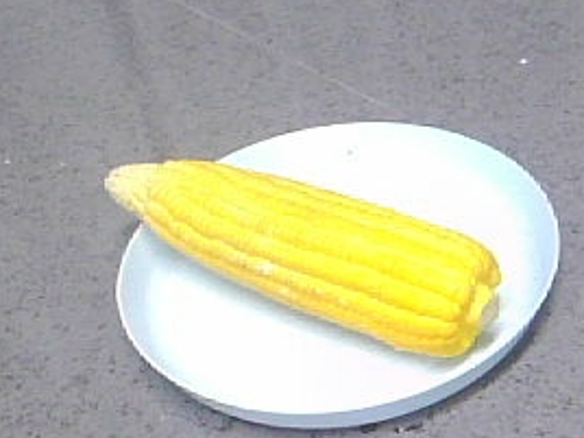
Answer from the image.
Operator: gripper aperture needed for the corn?
Robot: Around 4.7 centimeters
Operator: How far away does the corn sit from the point where this was shot?
Robot: Around 40.6 centimeters
Operator: Tell me the distance from the viewpoint to the plate.
Robot: Around 43.1 centimeters
